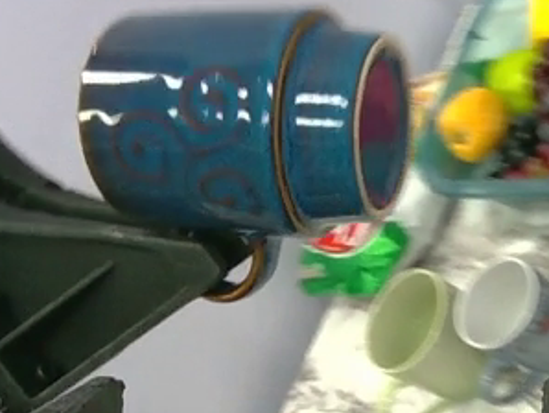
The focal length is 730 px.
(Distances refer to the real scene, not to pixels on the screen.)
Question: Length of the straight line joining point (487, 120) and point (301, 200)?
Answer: roughly 456 mm

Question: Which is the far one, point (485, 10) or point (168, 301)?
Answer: Point (485, 10) is further.

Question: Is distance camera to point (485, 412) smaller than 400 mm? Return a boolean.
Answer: False

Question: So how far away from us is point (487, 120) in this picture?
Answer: About 613 mm from the camera.

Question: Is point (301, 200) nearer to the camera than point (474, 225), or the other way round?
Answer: It's point (301, 200).

